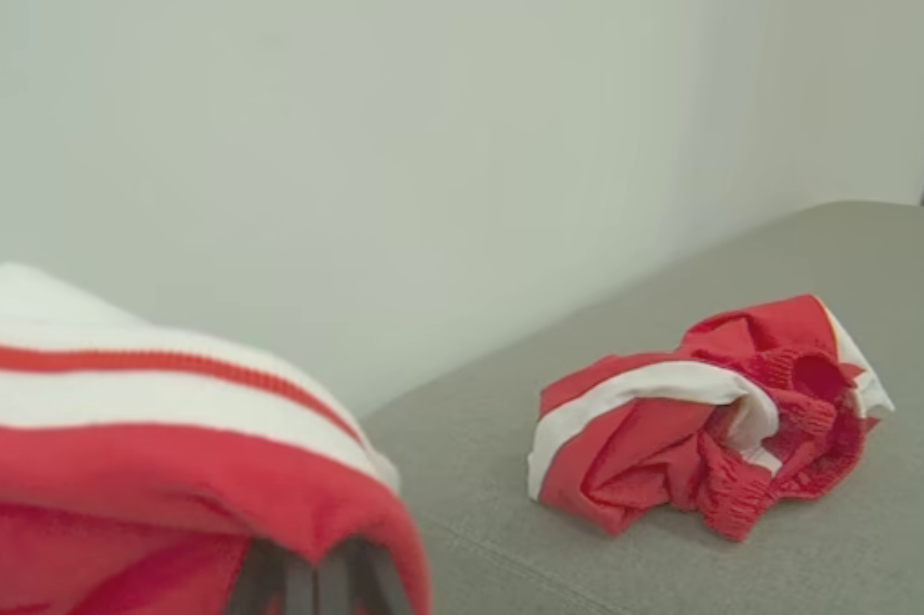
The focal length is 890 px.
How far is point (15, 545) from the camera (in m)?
0.106
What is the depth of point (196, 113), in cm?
54.2
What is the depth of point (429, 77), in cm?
66.8
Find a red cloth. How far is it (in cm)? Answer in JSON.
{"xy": [714, 425], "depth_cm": 49.4}
